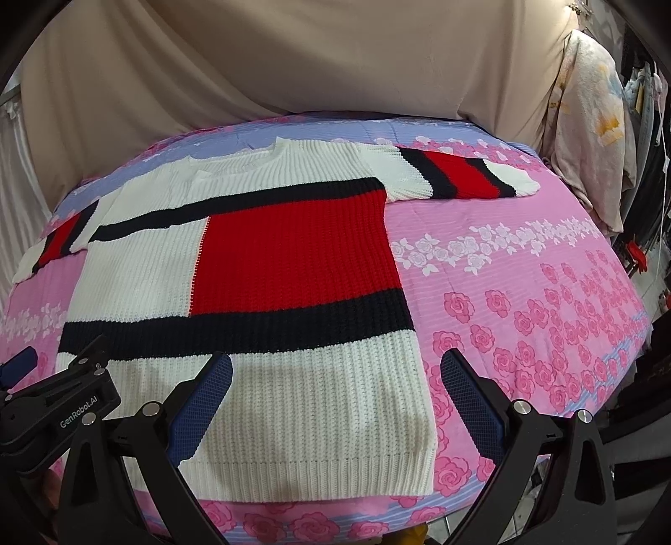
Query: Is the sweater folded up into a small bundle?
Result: No, it's spread out flat.
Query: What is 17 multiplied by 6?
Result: 102
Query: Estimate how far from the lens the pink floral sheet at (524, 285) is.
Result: approx. 273 mm
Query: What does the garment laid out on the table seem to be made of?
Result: It seems to be made of ribbed knit yarn.
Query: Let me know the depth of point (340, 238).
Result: approx. 296 mm
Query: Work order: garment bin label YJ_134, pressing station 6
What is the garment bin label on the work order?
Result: The garment bin label is YJ_134.
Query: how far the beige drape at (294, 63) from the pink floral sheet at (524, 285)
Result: approx. 622 mm
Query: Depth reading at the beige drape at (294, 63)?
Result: approx. 424 mm
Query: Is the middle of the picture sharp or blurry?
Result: The middle of the picture looks sharp, with the knit texture clearly visible.
